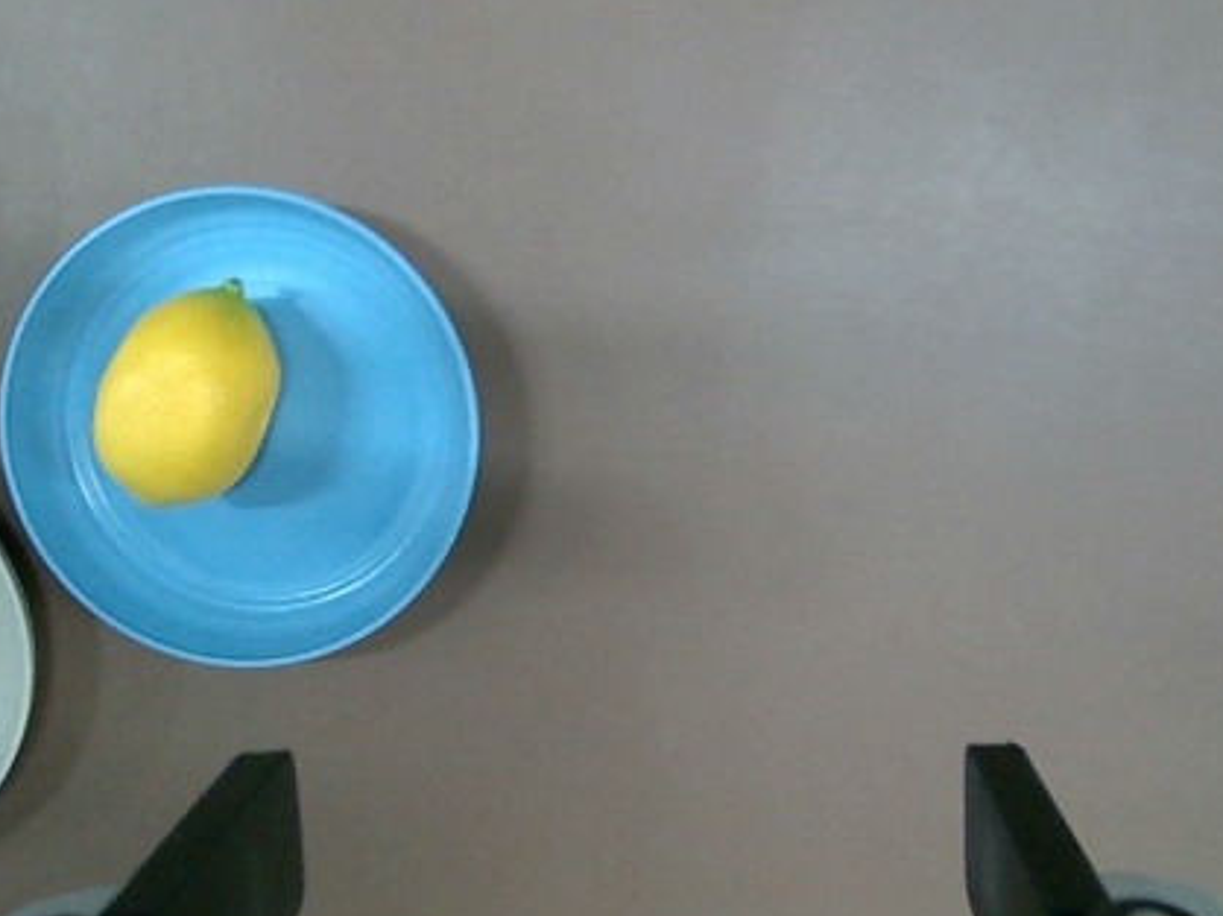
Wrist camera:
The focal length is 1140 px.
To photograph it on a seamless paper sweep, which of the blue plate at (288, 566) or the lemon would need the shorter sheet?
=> the lemon
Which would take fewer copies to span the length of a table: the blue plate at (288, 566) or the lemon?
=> the blue plate
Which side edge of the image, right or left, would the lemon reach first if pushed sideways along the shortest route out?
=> left
